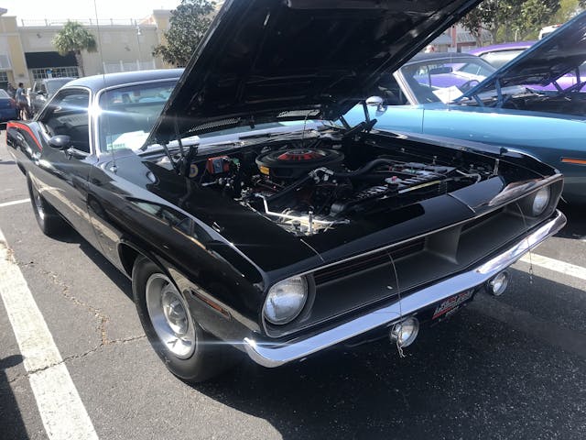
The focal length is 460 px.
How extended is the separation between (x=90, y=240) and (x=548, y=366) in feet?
9.63

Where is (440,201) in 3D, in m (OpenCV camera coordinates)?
(0.73, -0.09, 2.23)

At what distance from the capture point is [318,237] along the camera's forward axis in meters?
1.89

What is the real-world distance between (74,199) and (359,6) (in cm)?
221

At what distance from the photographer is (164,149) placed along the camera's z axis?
2.79 metres

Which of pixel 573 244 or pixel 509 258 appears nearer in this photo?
pixel 509 258

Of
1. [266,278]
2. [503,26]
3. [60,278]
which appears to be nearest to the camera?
[266,278]

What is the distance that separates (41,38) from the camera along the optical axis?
38.9 m

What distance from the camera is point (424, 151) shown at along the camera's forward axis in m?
3.25

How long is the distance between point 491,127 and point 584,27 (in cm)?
127

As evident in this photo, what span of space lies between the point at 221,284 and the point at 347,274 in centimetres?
59

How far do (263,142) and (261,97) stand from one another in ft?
1.58

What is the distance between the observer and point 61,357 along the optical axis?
8.77 ft

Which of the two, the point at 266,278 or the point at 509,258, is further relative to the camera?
the point at 509,258

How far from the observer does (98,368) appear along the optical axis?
2553 mm

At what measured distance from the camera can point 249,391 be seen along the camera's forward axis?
231cm

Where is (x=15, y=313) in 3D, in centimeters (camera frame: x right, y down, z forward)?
(-195, 66, 319)

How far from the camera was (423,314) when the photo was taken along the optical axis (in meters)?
2.03

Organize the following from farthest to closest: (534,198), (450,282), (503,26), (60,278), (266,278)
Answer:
(503,26) > (60,278) > (534,198) > (450,282) > (266,278)

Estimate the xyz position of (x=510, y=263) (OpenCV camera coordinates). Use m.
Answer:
(1.10, 0.22, 2.31)

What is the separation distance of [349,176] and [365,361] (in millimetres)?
1037

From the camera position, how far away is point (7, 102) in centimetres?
1494
